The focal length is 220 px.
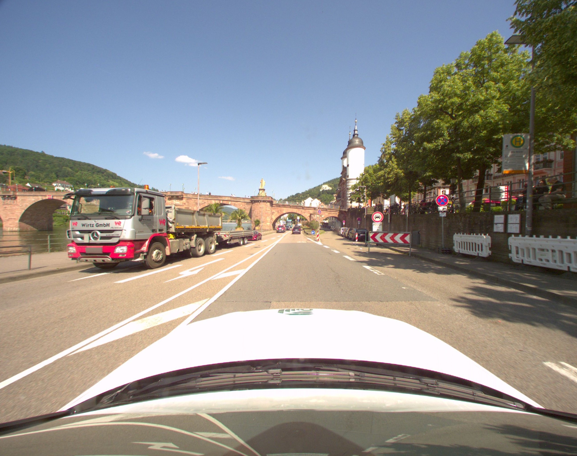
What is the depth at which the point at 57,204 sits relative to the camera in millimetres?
74835

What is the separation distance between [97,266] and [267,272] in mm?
6933

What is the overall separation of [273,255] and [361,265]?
522cm

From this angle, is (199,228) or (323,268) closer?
(323,268)

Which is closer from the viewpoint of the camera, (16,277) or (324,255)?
(16,277)

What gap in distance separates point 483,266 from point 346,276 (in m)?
4.97

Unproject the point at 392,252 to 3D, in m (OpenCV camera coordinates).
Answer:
(5.86, 1.50, 12.65)

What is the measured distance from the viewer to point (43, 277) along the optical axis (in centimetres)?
740

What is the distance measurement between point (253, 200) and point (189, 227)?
1986 inches

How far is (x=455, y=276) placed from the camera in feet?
21.4

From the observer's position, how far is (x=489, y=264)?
7630 millimetres

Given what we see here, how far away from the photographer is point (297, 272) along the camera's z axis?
7242 millimetres

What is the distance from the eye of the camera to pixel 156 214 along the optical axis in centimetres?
864

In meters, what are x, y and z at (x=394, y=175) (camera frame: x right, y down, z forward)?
(8.49, -4.20, 18.03)

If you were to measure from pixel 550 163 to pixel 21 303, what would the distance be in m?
52.8

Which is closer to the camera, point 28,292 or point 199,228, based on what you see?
point 28,292

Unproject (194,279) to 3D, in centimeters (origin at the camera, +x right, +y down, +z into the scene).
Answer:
(-301, 158, 659)

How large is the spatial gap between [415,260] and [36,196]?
348 ft

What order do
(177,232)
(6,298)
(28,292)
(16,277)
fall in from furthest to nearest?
(177,232) > (16,277) > (28,292) > (6,298)

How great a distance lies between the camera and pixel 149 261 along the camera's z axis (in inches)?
326

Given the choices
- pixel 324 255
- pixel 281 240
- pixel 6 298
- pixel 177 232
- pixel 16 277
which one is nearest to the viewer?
pixel 6 298

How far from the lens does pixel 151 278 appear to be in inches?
272

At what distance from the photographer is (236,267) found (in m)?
8.34
